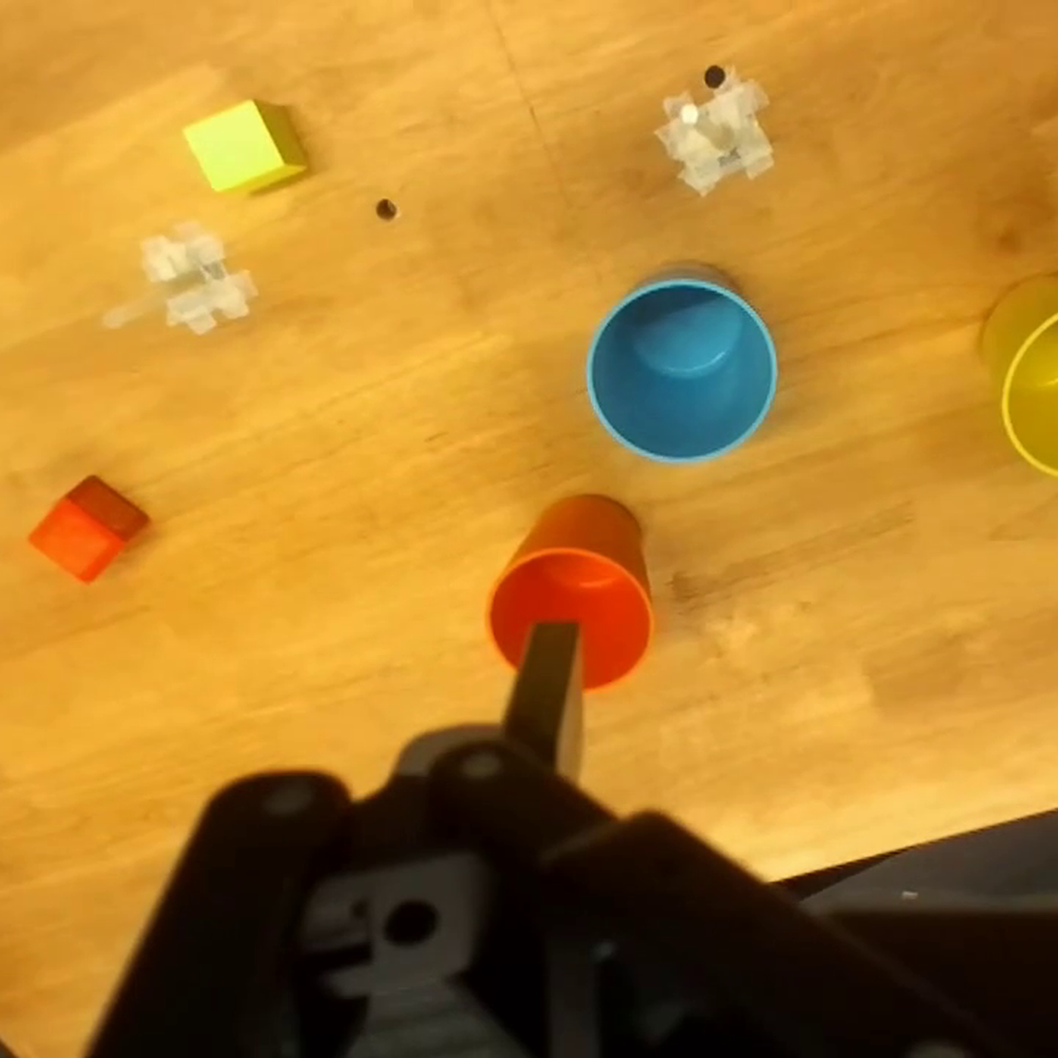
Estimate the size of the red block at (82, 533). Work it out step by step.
True span: about 4.5 cm
Edge pixels: (55, 562), (119, 495)
Span in the image = sqrt((119 - 55)^2 + (562 - 495)^2) = 93 px
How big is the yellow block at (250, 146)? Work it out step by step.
True span: about 4.2 cm
Edge pixels: (201, 167), (292, 130)
Span in the image = sqrt((292 - 201)^2 + (167 - 130)^2) = 98 px
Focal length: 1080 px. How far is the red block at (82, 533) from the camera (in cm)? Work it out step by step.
Depth = focal length * true span / span in the image = 1080 * 4.5 / 93 = 52.3 cm
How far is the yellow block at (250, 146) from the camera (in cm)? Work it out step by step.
Depth = focal length * true span / span in the image = 1080 * 4.2 / 98 = 46.3 cm
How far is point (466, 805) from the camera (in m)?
0.109
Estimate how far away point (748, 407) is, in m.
0.445
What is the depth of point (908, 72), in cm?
46.3
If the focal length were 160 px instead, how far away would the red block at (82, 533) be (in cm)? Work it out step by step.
Depth = focal length * true span / span in the image = 160 * 4.5 / 93 = 7.7 cm
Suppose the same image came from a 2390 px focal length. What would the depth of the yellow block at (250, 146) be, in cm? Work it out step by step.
Depth = focal length * true span / span in the image = 2390 * 4.2 / 98 = 102.4 cm
